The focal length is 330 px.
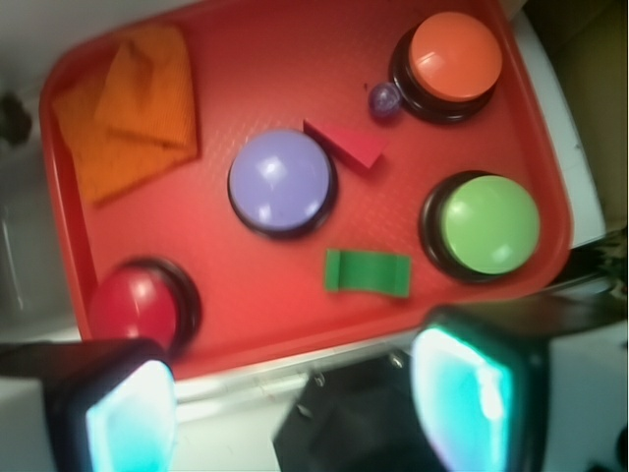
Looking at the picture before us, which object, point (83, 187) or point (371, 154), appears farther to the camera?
point (83, 187)

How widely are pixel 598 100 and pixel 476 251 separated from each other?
0.18m

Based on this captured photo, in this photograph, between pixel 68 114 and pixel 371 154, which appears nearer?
pixel 371 154

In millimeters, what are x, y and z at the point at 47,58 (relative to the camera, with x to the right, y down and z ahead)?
(-240, -174, 281)

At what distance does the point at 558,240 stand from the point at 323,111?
21.7 cm

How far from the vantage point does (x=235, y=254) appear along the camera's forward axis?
0.902 feet

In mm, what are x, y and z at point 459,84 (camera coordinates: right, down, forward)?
(119, -116, 232)

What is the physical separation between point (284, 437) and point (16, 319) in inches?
11.99

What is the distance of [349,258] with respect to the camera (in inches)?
9.89

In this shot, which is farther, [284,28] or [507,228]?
[284,28]

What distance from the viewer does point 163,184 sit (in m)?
0.28

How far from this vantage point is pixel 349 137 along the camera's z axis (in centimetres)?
23.8

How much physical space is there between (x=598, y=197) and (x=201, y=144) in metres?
0.36

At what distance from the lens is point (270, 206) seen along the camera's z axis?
0.24 metres

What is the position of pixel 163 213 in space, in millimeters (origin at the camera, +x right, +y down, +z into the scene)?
(-118, -23, 281)

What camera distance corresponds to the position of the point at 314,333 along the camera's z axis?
26.2 cm

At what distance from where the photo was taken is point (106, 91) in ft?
0.88

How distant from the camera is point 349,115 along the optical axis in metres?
0.27

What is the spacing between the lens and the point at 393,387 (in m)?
0.24

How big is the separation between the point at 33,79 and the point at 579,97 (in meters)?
0.52

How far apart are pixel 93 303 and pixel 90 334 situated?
0.03 meters
